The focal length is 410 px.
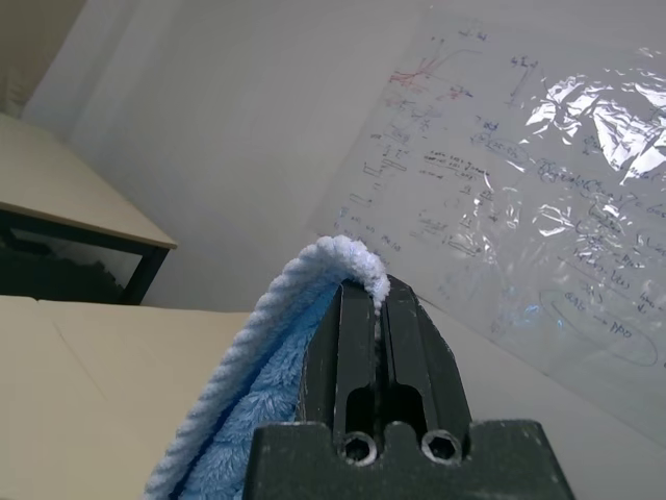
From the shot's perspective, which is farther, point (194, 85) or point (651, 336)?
point (194, 85)

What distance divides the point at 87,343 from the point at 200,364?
0.689ft

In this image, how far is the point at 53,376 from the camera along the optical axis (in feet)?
1.72

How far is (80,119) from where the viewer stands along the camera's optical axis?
2.01 metres

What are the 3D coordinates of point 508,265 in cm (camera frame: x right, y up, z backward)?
(47.2, -3.7, -106.3)

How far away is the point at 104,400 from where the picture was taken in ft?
1.75

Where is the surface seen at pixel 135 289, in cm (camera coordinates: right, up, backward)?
(-68.0, -13.5, -144.9)

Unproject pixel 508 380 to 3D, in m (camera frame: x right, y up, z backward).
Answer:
(0.453, -0.325, -1.019)

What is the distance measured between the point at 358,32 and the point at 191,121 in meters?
0.75

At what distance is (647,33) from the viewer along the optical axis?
1.01 m

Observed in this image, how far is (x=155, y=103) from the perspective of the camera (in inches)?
70.00

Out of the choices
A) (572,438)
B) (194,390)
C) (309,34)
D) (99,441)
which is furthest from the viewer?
(309,34)

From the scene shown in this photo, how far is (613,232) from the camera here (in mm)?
972

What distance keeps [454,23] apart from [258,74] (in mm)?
719

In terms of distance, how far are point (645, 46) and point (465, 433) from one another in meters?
1.33

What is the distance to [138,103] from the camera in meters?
1.83

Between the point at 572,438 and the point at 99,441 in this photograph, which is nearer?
the point at 99,441

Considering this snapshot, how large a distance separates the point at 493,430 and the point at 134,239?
4.673 ft

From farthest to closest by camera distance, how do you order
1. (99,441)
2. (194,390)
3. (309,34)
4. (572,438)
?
1. (309,34)
2. (572,438)
3. (194,390)
4. (99,441)

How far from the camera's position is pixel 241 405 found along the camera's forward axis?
13.0 centimetres

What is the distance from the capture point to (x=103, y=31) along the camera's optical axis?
1.85 metres

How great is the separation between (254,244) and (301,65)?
2.183 feet

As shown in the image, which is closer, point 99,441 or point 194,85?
point 99,441
